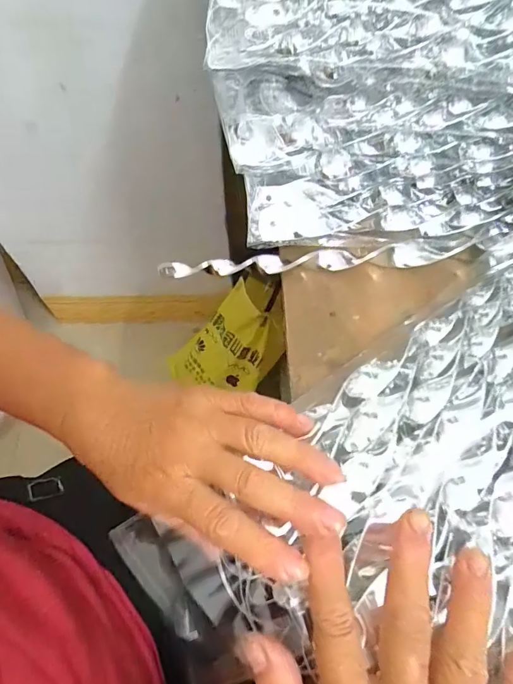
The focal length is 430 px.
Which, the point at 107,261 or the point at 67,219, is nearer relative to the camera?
the point at 67,219

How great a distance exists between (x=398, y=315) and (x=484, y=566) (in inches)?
6.82

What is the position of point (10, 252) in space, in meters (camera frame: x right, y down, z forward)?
(-0.469, -0.170, 0.825)

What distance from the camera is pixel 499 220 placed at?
0.345 meters

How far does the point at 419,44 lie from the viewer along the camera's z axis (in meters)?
0.246

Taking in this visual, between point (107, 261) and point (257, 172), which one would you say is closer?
point (257, 172)

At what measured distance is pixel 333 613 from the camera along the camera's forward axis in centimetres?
19.4

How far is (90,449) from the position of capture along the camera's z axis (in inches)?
9.70

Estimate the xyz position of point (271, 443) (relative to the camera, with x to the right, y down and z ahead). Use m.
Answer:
(0.008, 0.054, 0.229)

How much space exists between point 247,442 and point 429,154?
0.793ft

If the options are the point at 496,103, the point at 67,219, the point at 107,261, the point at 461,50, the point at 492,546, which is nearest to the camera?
the point at 492,546

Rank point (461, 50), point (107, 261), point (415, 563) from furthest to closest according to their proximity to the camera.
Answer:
1. point (107, 261)
2. point (461, 50)
3. point (415, 563)

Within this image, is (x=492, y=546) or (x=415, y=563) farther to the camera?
(x=492, y=546)

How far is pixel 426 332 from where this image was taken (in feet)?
0.944

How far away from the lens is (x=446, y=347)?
0.283 metres

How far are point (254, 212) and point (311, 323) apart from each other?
9.3 centimetres

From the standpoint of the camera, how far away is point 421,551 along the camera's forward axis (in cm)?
20.3

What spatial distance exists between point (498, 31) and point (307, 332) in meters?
0.210

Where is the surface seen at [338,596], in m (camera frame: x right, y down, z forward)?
(0.038, 0.117, 0.199)

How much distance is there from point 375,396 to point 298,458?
0.239 feet

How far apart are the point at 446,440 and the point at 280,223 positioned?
0.189 m

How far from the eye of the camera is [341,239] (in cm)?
33.0

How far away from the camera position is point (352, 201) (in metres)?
0.335
